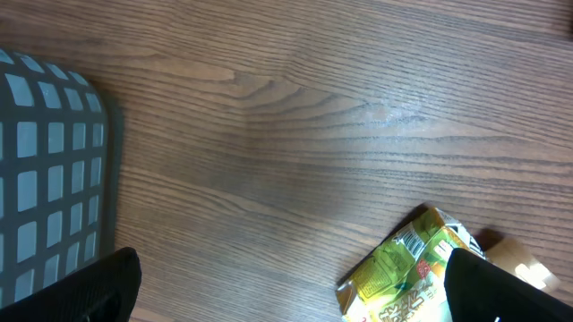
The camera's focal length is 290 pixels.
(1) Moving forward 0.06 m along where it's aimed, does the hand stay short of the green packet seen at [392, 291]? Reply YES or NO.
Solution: YES.
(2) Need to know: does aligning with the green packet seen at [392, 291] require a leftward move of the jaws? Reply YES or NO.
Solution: NO.
